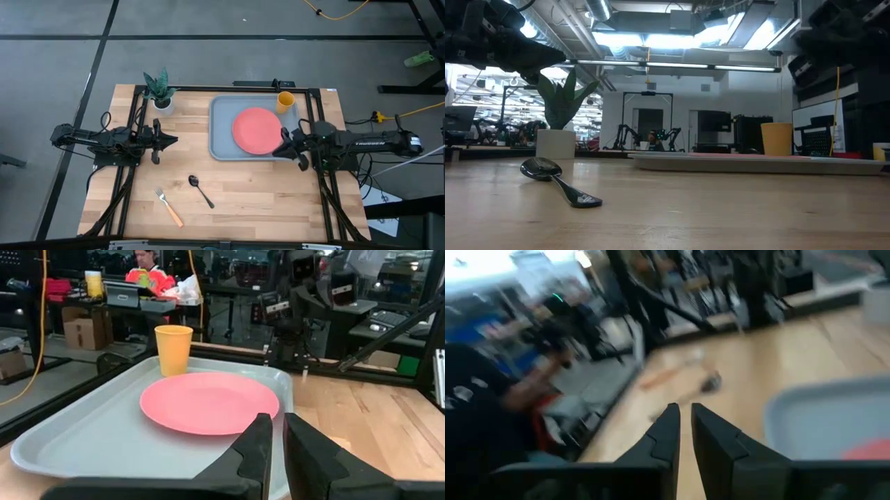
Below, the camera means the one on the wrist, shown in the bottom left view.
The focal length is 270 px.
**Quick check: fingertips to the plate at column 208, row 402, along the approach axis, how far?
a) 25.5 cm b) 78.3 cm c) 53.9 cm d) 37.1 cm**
d

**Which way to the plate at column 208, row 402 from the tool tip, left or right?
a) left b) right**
a

